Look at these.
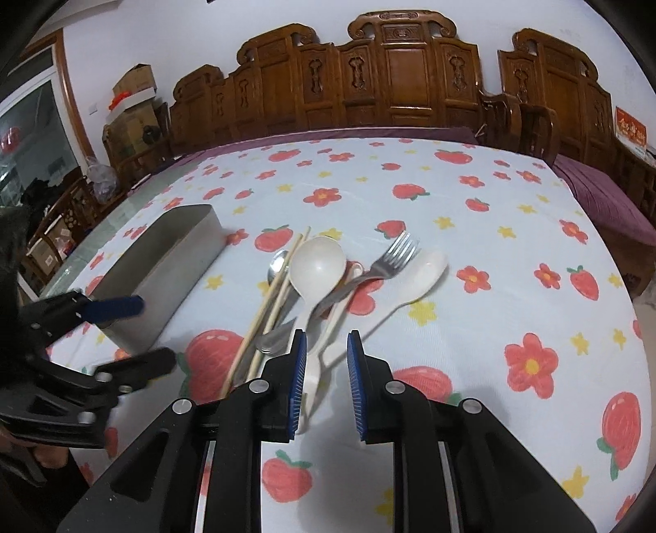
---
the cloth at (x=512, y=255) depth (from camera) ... 0.220 m
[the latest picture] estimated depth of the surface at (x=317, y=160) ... 0.485 m
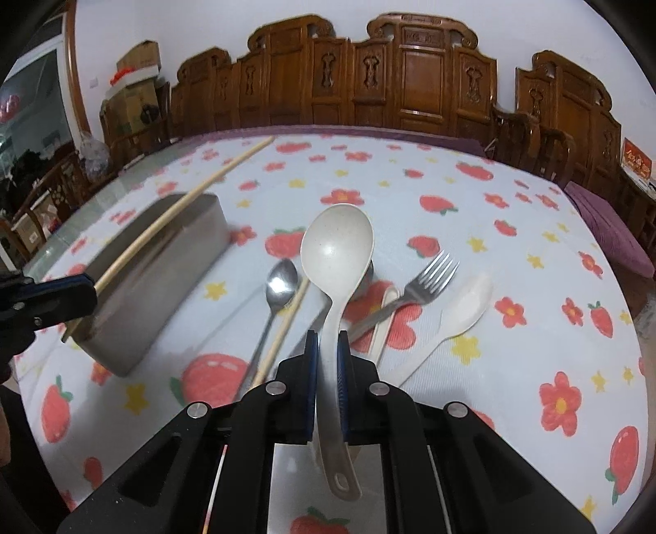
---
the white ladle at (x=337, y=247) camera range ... 0.166 m
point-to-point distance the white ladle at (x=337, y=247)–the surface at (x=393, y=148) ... 0.415 m
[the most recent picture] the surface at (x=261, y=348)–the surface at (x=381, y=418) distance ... 0.129 m
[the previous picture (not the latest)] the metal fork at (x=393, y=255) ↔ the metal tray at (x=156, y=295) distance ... 0.252 m
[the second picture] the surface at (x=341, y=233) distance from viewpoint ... 0.167 m
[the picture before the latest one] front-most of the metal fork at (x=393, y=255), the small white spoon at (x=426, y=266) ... the small white spoon
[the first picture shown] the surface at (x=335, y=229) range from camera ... 0.299 m
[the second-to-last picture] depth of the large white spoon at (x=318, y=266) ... 0.229 m
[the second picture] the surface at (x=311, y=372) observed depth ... 0.090 m
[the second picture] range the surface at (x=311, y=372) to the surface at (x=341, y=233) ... 0.102 m
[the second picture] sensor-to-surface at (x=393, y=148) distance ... 0.470 m
